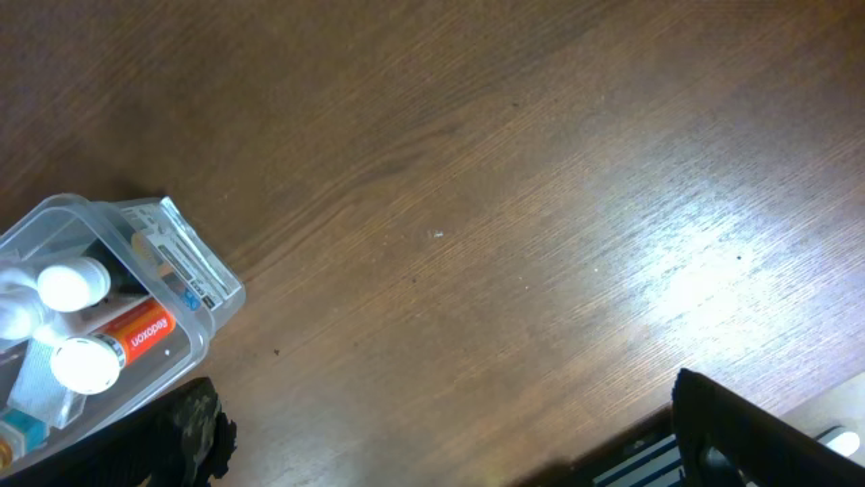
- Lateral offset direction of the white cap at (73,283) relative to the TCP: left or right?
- left
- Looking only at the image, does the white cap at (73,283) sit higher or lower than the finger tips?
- higher
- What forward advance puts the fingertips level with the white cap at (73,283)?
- about 146 millimetres
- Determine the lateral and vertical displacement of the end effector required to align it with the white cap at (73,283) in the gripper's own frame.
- left by 207 millimetres, down by 56 millimetres
